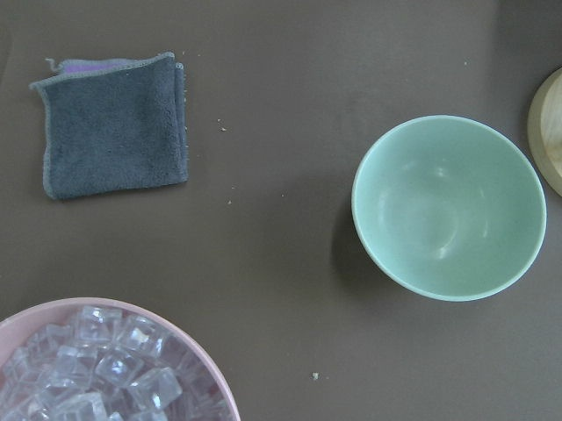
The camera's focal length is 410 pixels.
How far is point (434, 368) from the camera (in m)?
0.32
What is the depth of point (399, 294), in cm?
33.0
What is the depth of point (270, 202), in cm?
35.1
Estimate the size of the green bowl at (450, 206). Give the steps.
Real span ≈ 13.4 cm
Opposite edges: (352, 208), (545, 208)
Span in the image = 545 - 352 = 193 px
